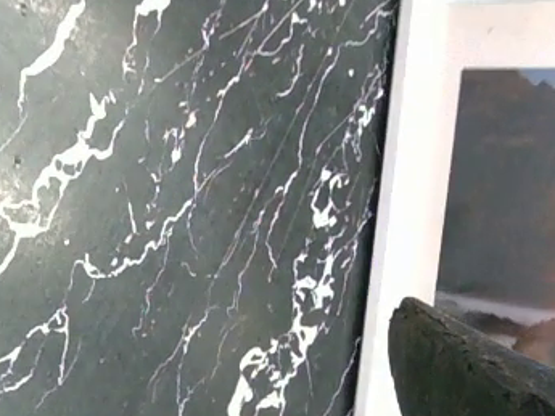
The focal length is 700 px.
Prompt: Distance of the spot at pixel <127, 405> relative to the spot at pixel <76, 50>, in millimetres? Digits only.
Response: 195

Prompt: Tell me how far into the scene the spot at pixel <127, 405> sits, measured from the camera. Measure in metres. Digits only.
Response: 0.382

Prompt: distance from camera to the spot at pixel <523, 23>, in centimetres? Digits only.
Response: 48.4

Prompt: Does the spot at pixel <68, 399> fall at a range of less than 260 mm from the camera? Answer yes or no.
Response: no

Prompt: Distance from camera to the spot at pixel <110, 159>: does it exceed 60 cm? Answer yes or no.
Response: no

